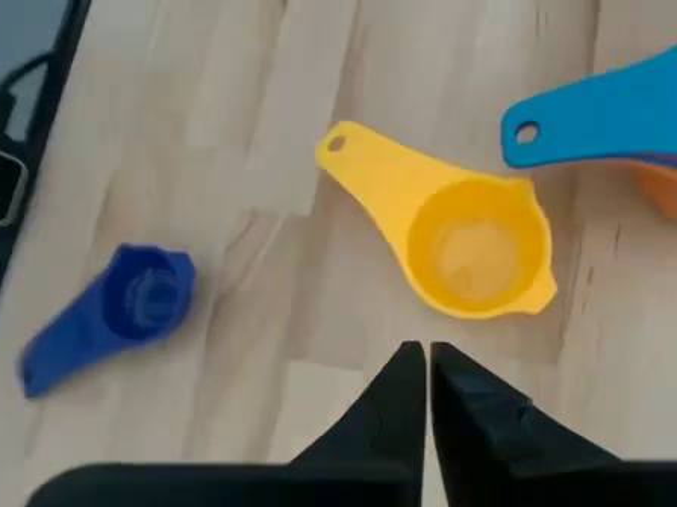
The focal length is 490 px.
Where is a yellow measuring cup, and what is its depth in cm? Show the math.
Location: (459, 218)
Opposite edges: (414, 289), (454, 166)
Apparent size = √((454 − 414)² + (289 − 166)²) = 129 px
Actual size ≈ 6.0 cm
Distance = focal length × actual size ÷ apparent size = 490 × 6.0 ÷ 129 = 22.8 cm
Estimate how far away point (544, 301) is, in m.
0.209
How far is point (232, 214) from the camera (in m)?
0.284
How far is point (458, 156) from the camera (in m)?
0.264
